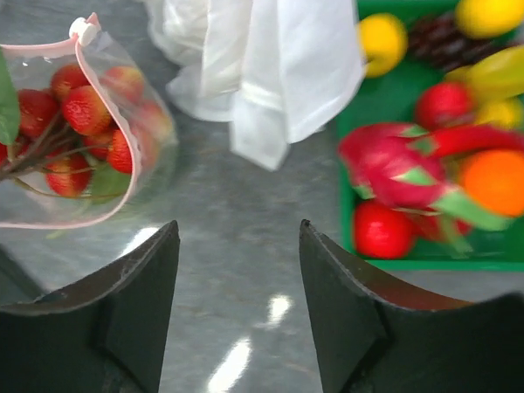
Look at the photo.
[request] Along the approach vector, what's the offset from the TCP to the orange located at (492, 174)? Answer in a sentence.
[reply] For the fingertips to be even with the orange located at (492, 174), the arm must advance 14.8 centimetres.
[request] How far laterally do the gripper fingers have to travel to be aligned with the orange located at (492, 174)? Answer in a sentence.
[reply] Relative to the jaws, the side-to-side position of the orange located at (492, 174) is 25.6 centimetres right.
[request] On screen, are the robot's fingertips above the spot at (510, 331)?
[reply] Yes.
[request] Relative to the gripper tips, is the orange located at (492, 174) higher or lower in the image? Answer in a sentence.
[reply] In the image, the orange located at (492, 174) appears higher than the gripper tips.
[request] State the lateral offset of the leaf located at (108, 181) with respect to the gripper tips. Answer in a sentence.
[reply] Compared with the fingertips, the leaf located at (108, 181) sits off to the side by 10.8 centimetres left.
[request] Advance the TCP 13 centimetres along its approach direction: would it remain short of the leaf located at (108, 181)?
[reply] no
